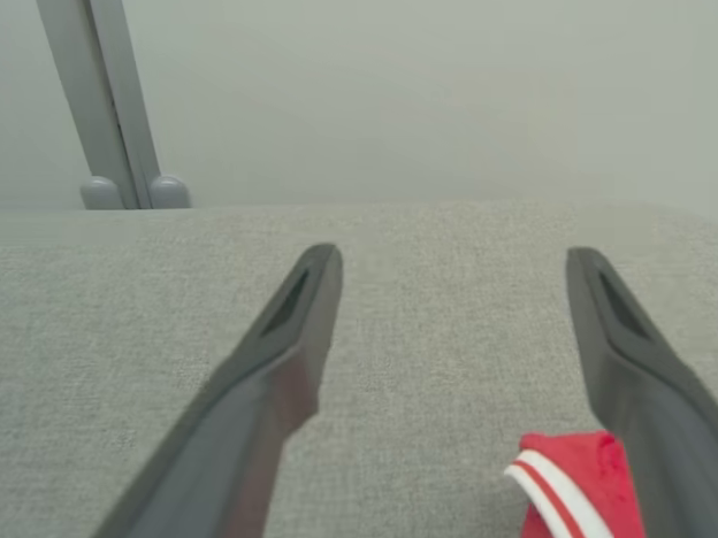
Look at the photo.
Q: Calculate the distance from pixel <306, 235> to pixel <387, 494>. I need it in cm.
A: 18.2 centimeters.
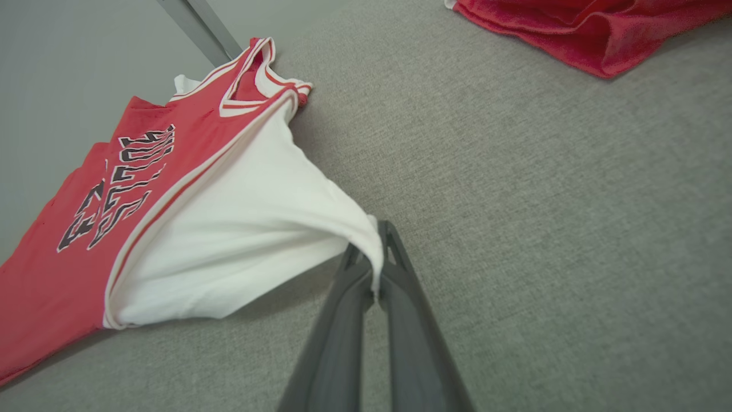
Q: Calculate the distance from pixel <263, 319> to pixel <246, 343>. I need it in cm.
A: 1.3 centimeters.
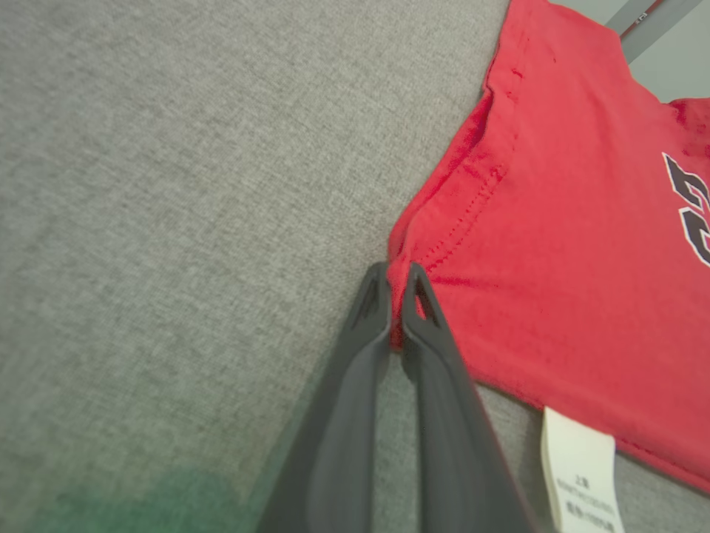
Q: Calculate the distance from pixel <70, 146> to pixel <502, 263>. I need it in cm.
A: 12.4 centimeters.
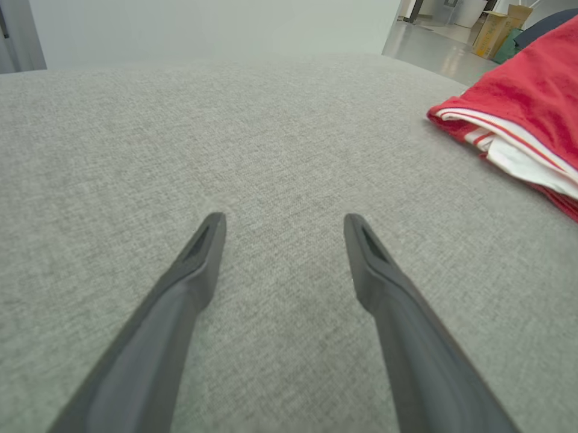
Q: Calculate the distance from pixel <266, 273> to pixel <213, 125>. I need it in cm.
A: 10.4 centimeters.
